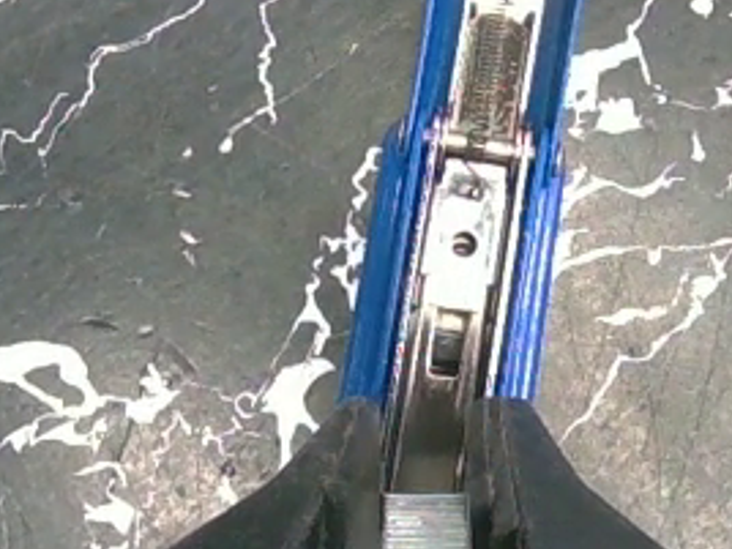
Q: Find the depth of the surface at (372, 143). Round it. Spell it out.
A: Nineteen centimetres
Q: Find the depth of the surface at (438, 531). Round it. Spell it out.
A: Fourteen centimetres
Q: Find the depth of the surface at (288, 99). Round it. Spell it out.
A: Nineteen centimetres
Q: Find the depth of the surface at (211, 359). Round it. Spell it out.
A: Nineteen centimetres
Q: Find the depth of the surface at (370, 20). Round it. Spell it out.
A: Nineteen centimetres
